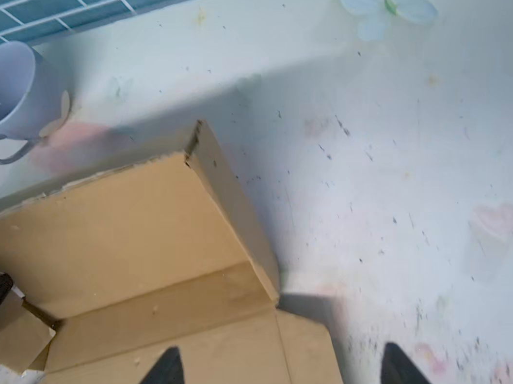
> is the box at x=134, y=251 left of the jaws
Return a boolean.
true
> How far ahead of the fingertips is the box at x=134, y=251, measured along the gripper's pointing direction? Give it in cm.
Counting only the direction the gripper points, the box at x=134, y=251 is ahead of the jaw tips by 19.9 centimeters.
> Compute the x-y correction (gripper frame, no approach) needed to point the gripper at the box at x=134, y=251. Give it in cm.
In the gripper's frame, pointing the fingers straight at the box at x=134, y=251 calls for a shift of 13.8 centimeters to the left and 12.3 centimeters down.
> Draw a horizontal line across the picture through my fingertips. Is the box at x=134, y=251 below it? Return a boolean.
False.
